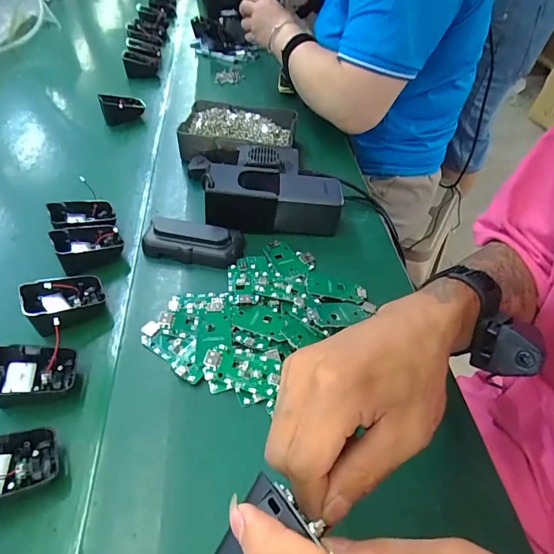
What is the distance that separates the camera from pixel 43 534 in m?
0.268

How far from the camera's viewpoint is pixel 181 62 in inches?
34.04

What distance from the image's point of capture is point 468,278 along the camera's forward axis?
289 mm

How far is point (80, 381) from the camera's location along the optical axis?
13.59 inches

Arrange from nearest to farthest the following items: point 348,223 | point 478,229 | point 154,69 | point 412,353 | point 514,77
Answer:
point 412,353
point 478,229
point 348,223
point 154,69
point 514,77

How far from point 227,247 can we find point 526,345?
0.934ft

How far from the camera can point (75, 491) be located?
0.288 metres

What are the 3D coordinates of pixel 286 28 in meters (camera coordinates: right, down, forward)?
(0.016, -0.419, 0.668)

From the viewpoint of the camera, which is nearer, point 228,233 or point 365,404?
point 365,404

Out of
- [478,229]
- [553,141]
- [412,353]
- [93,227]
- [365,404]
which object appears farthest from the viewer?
[93,227]

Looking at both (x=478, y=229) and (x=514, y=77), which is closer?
(x=478, y=229)

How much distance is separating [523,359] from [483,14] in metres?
0.546

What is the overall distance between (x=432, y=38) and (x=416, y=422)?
0.539m

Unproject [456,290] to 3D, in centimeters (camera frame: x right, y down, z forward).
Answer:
(11.9, 0.9, 26.2)

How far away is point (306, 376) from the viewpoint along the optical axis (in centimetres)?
19.7

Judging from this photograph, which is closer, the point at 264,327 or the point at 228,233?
the point at 264,327

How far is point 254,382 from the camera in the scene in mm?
331

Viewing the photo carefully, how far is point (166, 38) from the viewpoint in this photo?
3.434 feet

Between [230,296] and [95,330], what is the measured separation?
13.2 centimetres

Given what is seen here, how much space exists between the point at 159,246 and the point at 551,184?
0.369 meters

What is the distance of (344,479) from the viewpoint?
189 mm

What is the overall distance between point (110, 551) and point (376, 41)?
607mm

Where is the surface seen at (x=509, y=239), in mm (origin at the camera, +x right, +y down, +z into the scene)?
(207, -33, 353)
